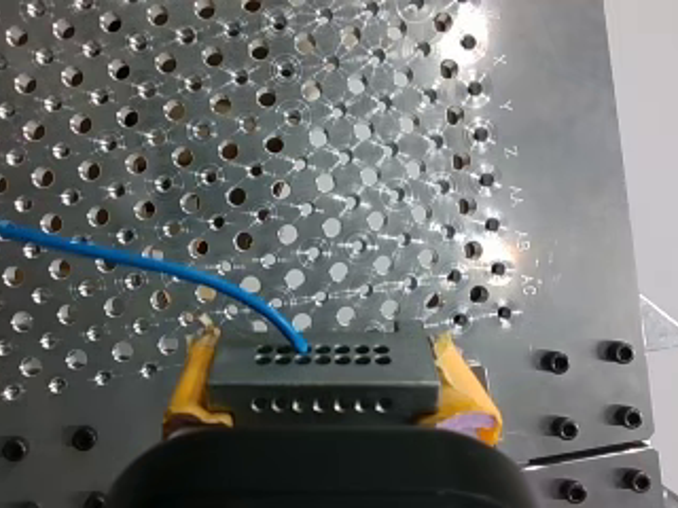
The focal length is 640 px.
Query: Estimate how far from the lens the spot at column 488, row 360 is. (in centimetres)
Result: approx. 29.0 cm
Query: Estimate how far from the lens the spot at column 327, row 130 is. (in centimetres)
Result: approx. 28.0 cm
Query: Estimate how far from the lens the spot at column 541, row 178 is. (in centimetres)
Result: approx. 28.9 cm
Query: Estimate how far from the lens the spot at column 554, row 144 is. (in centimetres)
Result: approx. 28.9 cm
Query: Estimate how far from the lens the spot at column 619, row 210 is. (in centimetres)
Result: approx. 29.2 cm
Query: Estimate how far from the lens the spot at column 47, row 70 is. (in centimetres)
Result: approx. 26.9 cm
